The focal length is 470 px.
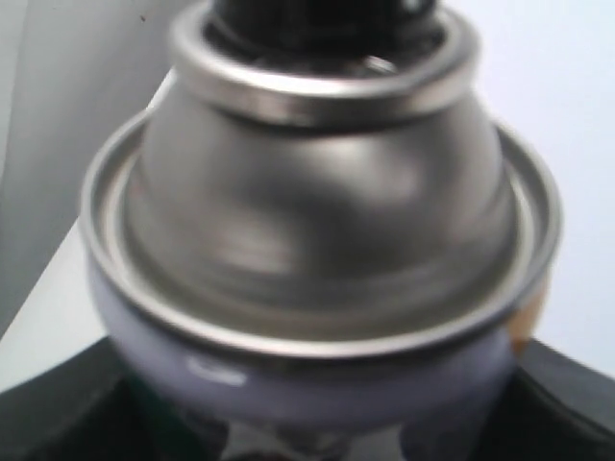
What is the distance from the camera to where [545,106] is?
24.4 centimetres

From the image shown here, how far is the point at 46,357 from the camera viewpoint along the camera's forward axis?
36.9cm

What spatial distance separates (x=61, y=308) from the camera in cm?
38.1

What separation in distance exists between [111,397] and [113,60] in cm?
46.2

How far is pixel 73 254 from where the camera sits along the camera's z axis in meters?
0.40

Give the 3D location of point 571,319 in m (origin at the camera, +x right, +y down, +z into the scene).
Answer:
(0.114, 0.047, 0.206)

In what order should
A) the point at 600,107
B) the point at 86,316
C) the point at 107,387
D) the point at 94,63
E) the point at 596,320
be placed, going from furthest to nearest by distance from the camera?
1. the point at 94,63
2. the point at 86,316
3. the point at 600,107
4. the point at 596,320
5. the point at 107,387

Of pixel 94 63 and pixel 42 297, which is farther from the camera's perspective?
pixel 94 63

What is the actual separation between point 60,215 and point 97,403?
471 mm

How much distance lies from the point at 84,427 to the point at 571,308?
0.667 ft

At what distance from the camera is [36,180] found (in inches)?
17.97

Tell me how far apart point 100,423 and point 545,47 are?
270 mm

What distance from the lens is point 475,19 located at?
0.934ft

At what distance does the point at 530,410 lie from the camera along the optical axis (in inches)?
2.90

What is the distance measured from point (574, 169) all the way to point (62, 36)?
421mm

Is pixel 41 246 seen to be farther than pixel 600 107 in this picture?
Yes

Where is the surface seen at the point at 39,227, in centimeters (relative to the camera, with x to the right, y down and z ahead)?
(-26.4, 1.8, 47.5)

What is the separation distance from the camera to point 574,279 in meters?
0.21

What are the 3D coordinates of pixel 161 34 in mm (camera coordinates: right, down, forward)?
(-150, -183, 496)

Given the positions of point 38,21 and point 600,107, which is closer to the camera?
point 600,107

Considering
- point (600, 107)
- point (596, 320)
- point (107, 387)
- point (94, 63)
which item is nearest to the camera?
point (107, 387)

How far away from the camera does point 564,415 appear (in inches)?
2.64

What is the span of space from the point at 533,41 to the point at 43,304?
403 millimetres
